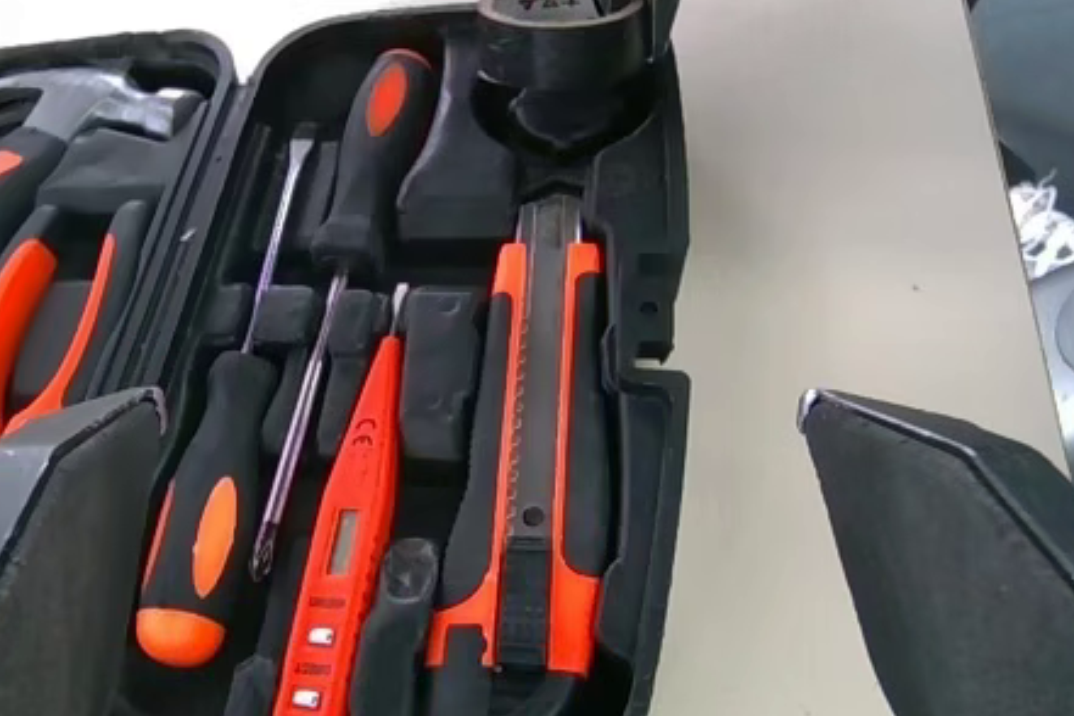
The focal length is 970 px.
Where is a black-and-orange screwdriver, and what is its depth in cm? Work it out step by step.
Location: (351, 529)
Opposite edges: (320, 505), (391, 521)
Apparent size = sqrt((391 - 320)^2 + (521 - 505)^2) = 73 px
Actual size ≈ 1.8 cm
Distance from the camera = focal length * actual size / apparent size = 970 * 1.8 / 73 = 23.9 cm
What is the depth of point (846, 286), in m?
0.263
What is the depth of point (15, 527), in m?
0.069
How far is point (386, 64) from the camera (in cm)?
31.8
